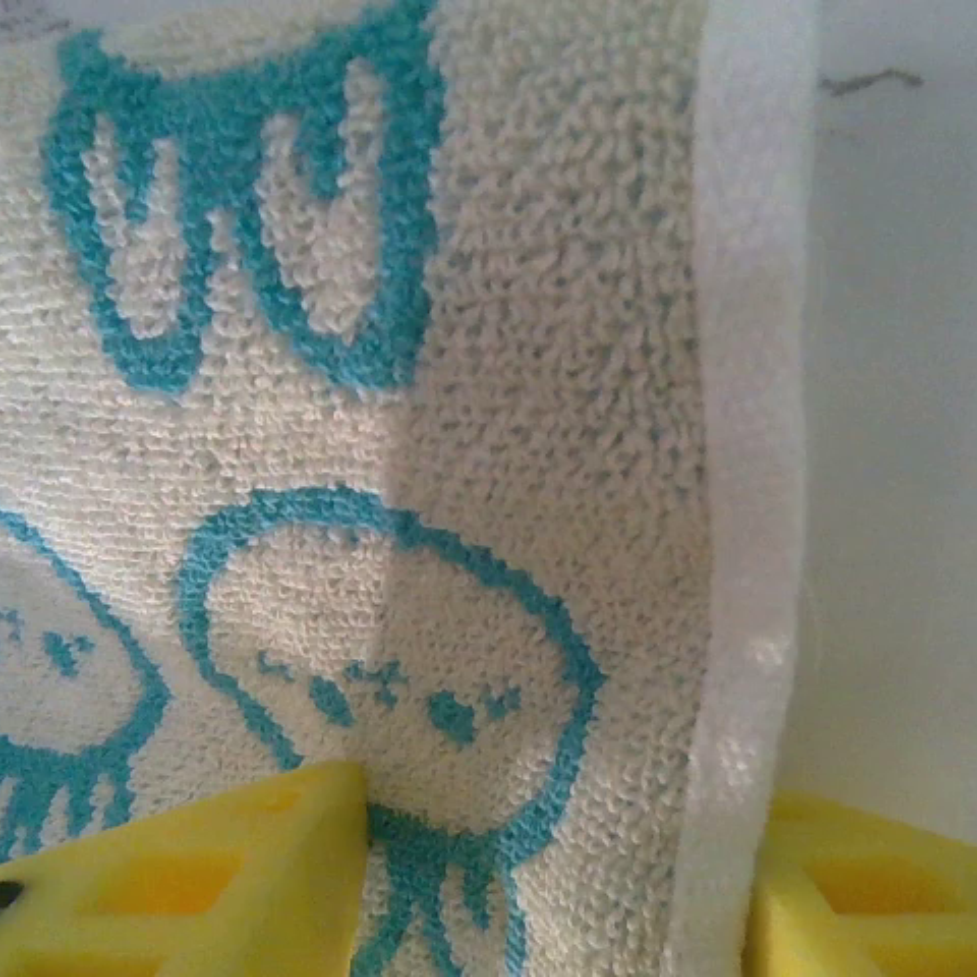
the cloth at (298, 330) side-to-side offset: 2 centimeters left
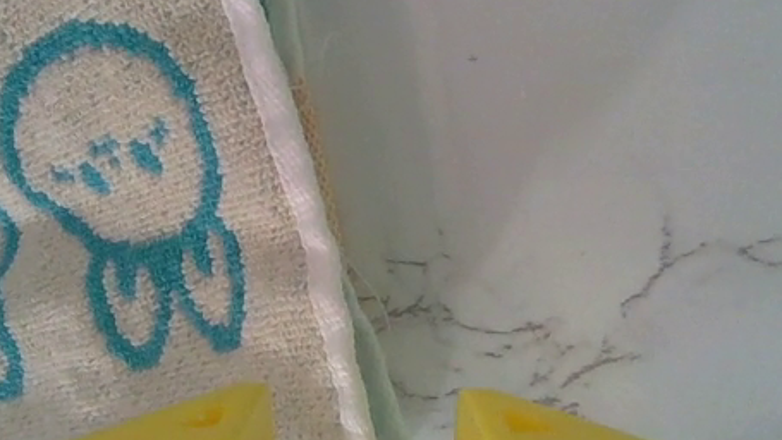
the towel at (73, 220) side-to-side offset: 6 centimeters left
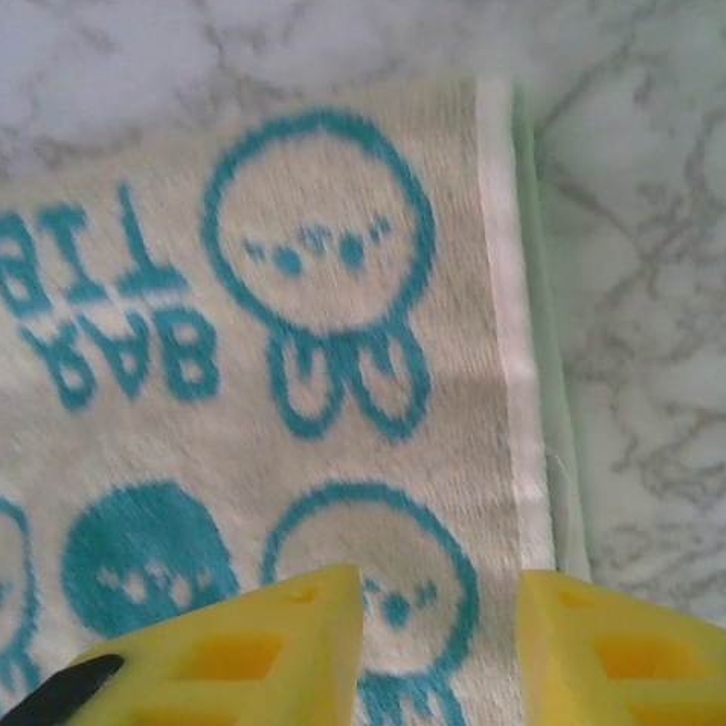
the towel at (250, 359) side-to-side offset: 4 centimeters left
